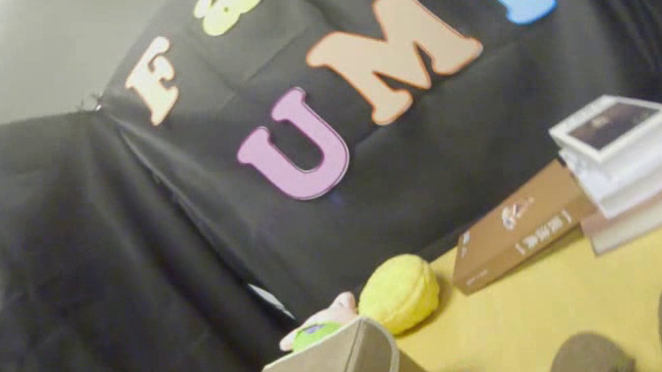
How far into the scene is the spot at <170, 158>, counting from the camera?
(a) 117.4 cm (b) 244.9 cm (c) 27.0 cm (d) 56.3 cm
a

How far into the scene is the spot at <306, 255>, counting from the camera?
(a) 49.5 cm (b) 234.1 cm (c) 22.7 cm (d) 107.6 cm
d

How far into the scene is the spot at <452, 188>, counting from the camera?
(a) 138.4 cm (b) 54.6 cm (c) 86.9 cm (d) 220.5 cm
c

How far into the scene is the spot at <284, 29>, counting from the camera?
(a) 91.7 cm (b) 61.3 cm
a

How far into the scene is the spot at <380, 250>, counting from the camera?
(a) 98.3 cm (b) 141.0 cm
a

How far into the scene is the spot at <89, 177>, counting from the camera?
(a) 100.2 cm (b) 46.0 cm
a

